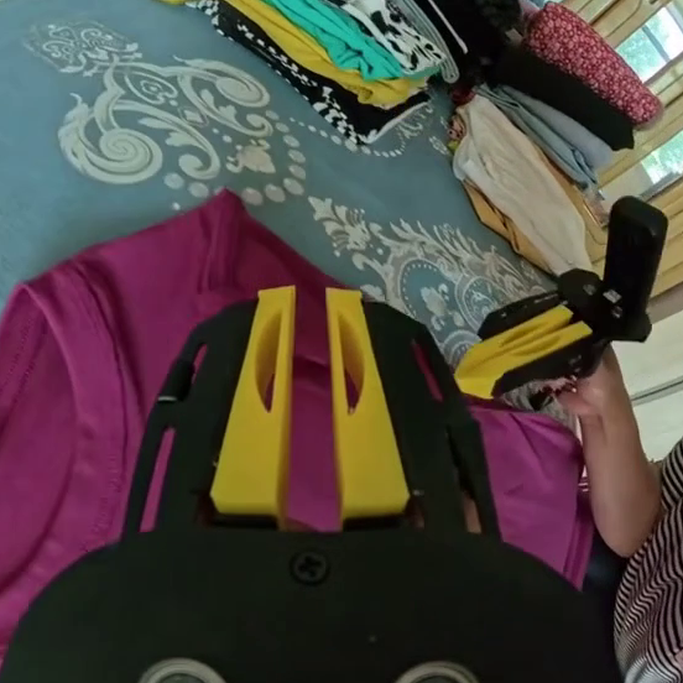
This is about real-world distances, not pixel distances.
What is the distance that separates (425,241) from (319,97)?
0.709 feet

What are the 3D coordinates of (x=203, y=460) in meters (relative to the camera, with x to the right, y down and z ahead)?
(-0.029, 0.026, 0.069)

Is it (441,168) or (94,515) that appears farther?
(441,168)

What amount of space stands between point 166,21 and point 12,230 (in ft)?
1.126

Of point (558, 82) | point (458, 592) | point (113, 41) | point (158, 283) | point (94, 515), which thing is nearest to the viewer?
point (458, 592)

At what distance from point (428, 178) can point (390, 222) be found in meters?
0.143

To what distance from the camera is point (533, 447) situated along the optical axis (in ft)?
1.145

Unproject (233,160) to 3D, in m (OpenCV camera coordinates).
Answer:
(-0.091, -0.154, 0.260)

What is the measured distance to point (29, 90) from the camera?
160 mm

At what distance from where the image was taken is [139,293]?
0.582 ft

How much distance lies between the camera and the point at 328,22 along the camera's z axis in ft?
0.906

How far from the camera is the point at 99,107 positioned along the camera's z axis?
198 millimetres

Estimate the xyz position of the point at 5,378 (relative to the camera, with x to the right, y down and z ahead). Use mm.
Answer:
(-170, 24, 125)

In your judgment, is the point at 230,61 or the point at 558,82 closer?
the point at 230,61

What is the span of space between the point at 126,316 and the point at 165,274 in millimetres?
37

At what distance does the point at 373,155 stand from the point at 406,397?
377mm

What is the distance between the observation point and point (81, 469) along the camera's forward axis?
0.139m

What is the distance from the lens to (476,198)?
47.6 centimetres

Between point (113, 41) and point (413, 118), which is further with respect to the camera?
point (413, 118)

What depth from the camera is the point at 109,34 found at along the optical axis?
21.8cm

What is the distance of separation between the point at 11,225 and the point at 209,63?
28.1 cm

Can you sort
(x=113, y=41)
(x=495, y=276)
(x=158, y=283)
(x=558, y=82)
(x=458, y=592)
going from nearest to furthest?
(x=458, y=592), (x=158, y=283), (x=113, y=41), (x=495, y=276), (x=558, y=82)

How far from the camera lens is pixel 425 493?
0.068m
